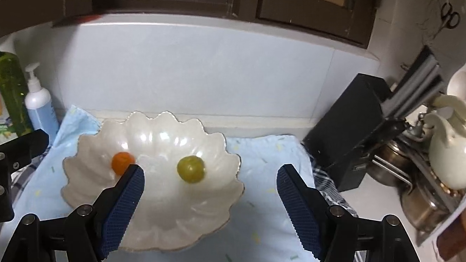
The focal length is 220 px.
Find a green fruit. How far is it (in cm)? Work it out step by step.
Location: (190, 168)
Endpoints: (191, 155), (191, 183)
Size in the image = 183 - 155 = 28 px
Actual size ≈ 4.7 cm
Depth = focal length * actual size / size in the image = 220 * 4.7 / 28 = 36.9 cm
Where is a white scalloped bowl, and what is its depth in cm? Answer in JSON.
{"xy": [175, 212], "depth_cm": 30.3}
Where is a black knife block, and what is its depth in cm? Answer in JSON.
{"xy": [340, 143], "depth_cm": 36.4}
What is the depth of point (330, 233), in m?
0.062
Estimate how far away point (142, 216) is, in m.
0.290
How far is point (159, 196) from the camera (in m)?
0.327
